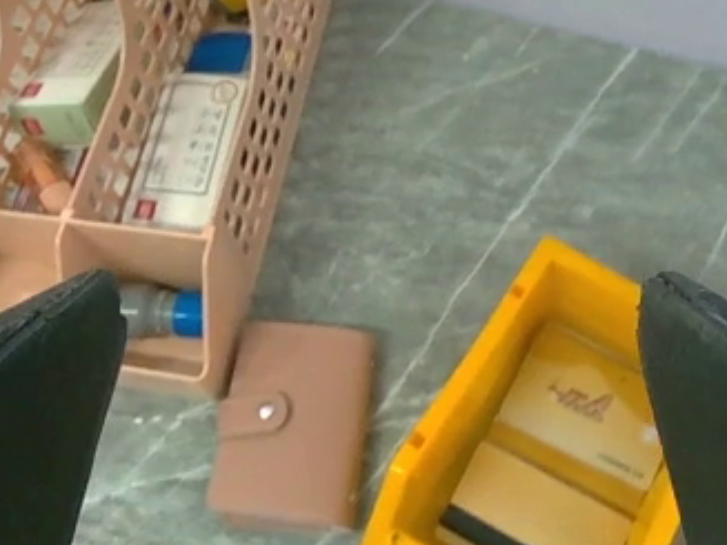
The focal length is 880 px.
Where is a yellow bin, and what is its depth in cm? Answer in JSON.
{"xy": [445, 486], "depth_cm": 43.9}
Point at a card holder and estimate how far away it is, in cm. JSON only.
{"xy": [296, 423], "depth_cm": 46.7}
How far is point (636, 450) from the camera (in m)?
0.454
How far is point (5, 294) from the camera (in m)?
0.514
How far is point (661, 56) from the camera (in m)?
0.596
